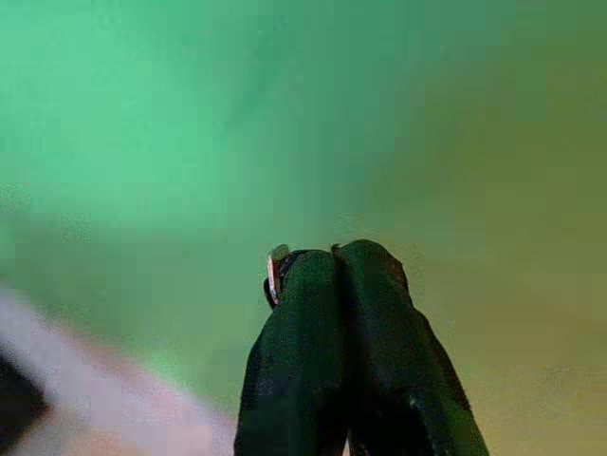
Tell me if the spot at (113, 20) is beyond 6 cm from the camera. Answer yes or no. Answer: yes
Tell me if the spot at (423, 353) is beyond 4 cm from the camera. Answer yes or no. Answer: yes
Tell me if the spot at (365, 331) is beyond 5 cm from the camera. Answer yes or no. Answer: yes
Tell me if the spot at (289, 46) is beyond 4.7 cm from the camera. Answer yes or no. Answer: yes
